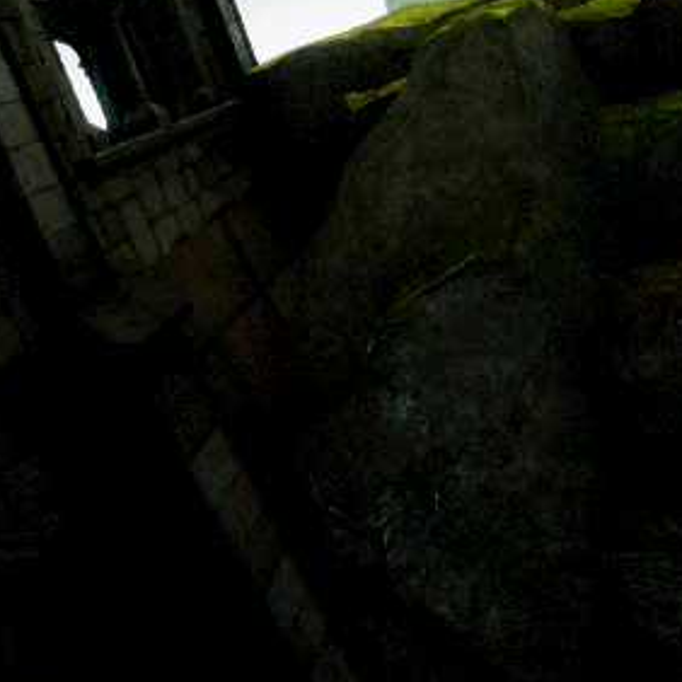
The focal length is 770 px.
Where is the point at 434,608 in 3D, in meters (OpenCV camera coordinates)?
(0.74, 2.10, 6.59)

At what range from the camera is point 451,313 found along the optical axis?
5903mm

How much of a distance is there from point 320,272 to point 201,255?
42.4 inches

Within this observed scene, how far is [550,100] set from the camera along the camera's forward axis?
6.12 metres

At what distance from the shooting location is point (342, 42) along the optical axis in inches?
300

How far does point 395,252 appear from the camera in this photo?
6553 mm

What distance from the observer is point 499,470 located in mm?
6107

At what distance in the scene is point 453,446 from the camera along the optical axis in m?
6.16

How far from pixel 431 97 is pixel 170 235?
8.18ft

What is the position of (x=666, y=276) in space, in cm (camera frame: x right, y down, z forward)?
(239, -50, 573)

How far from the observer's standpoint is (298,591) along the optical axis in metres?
6.02

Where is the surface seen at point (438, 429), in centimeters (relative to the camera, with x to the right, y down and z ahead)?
(75, 65, 617)

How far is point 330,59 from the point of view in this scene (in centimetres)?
758

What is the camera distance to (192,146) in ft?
23.2

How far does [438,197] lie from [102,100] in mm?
6873
